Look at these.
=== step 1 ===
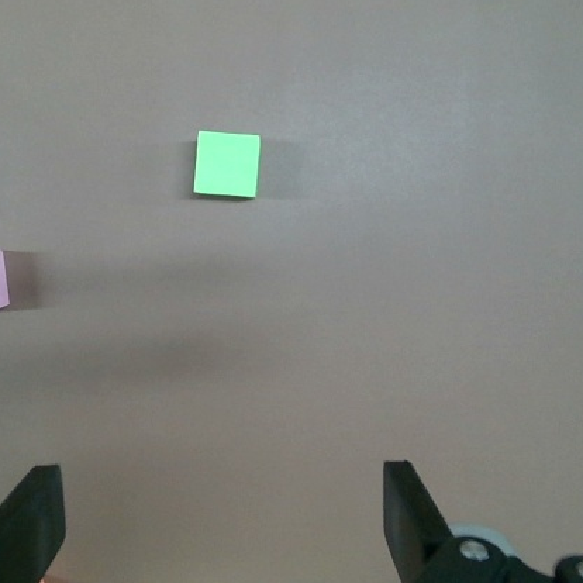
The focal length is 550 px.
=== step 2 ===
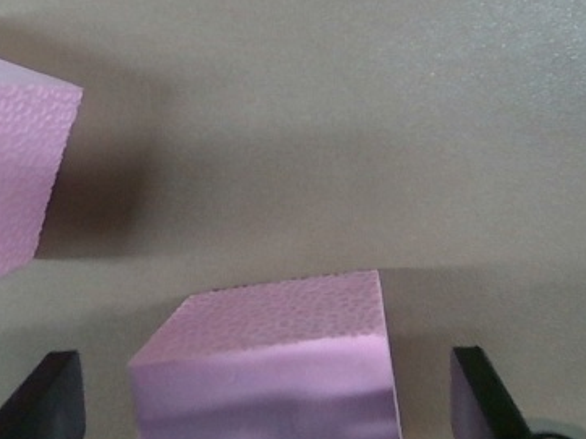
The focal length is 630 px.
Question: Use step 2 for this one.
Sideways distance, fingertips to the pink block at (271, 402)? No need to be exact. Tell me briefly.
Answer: Close to 2 millimetres right.

